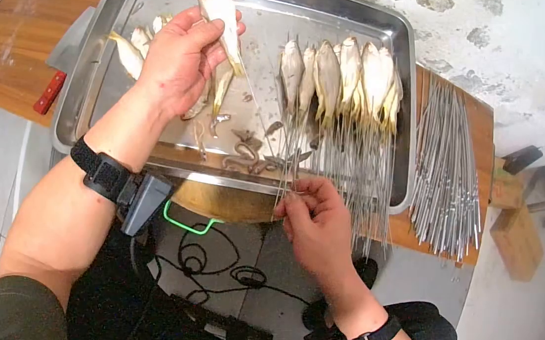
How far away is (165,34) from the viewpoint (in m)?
0.29

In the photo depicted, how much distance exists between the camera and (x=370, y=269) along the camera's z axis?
79.4cm

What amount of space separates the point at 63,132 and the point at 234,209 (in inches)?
12.07

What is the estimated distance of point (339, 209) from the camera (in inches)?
13.08

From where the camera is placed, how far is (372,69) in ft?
1.51

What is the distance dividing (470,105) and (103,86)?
85.1 centimetres

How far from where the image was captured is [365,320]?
0.30m

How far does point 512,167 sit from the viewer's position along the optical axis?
0.88 metres

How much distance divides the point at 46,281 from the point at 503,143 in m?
1.17

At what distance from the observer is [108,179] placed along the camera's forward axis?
258 millimetres

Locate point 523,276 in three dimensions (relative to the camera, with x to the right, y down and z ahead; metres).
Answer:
(1.121, 0.479, 0.942)

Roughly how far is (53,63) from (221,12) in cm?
44.7

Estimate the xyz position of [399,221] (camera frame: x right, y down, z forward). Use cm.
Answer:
(25.8, 10.5, 57.2)

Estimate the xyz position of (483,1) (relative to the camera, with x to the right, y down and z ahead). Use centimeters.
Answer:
(39.4, -30.7, 39.3)

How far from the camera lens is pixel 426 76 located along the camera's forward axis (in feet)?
2.13

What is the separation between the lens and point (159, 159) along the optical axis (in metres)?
0.44
